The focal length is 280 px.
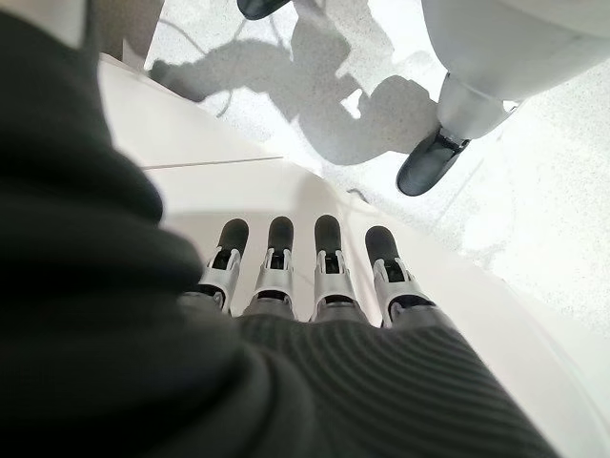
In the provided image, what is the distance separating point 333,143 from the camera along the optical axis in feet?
1.754

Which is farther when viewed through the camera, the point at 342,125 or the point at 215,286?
the point at 342,125

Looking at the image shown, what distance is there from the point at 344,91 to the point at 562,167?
374mm

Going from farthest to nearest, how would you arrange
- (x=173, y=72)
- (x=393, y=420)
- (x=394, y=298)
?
1. (x=173, y=72)
2. (x=394, y=298)
3. (x=393, y=420)

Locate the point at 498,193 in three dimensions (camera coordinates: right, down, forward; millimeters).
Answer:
(369, -65, 481)

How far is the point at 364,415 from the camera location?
0.173ft

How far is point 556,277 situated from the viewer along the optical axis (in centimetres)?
48.3

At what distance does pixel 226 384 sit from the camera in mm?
55

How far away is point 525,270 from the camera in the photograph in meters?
0.495

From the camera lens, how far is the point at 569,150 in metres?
0.439

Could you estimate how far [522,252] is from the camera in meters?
0.490

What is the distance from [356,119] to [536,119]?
276 mm

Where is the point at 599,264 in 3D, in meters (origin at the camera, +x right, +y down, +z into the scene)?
(0.533, 0.055, 0.459)

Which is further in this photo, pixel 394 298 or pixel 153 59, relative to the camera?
pixel 153 59

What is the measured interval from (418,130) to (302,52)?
0.249 metres

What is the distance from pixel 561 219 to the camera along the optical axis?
0.463 meters

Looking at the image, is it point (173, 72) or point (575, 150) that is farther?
point (173, 72)

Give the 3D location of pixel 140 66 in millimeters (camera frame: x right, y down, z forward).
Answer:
(-288, -340, 582)

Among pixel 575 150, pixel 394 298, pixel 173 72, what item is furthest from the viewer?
pixel 173 72

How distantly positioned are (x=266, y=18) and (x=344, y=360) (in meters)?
0.617

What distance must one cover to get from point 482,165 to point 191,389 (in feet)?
1.884

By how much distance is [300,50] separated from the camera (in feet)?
1.684

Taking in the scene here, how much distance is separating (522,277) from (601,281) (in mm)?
120
